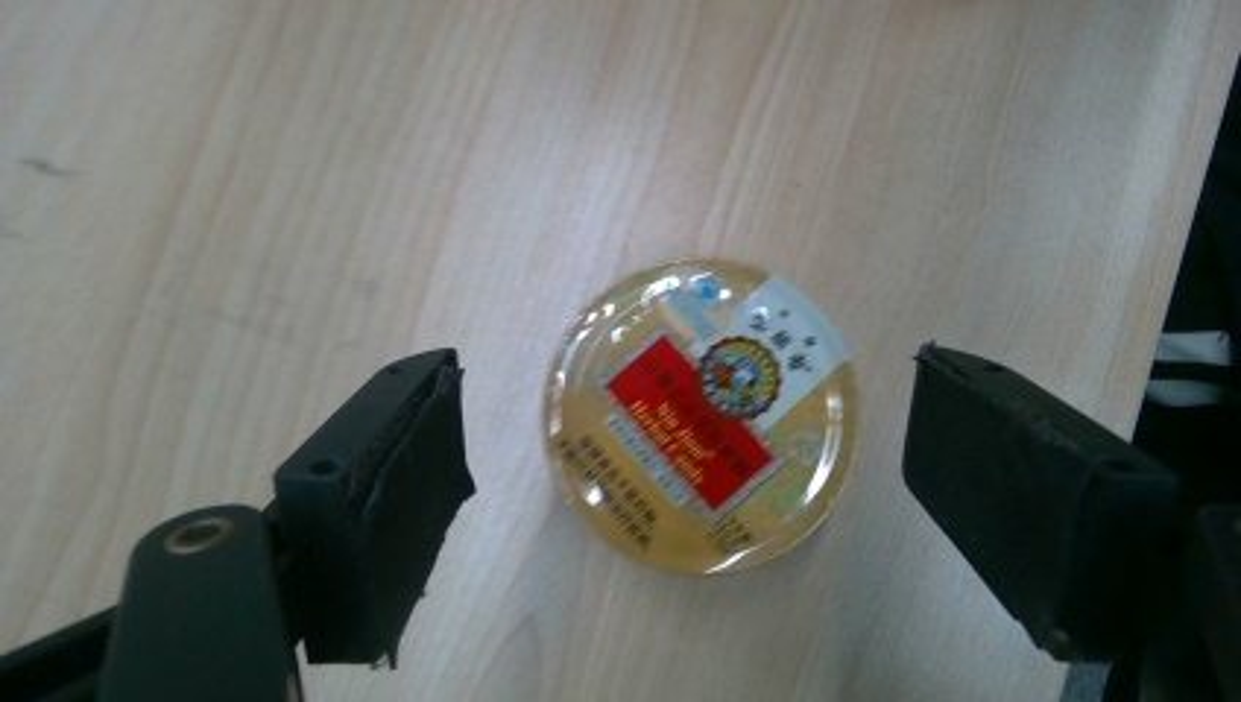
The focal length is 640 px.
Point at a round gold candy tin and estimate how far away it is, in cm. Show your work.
Position in the image: (700, 410)
Edge pixels: (700, 261), (700, 571)
Span in pixels = 571 - 261 = 310 px
Real span ≈ 6.7 cm
Distance from the camera = focal length × real span / span in pixels = 640 × 6.7 / 310 = 13.8 cm
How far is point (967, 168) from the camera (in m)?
0.16
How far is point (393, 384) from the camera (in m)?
0.09
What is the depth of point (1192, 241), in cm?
16.3
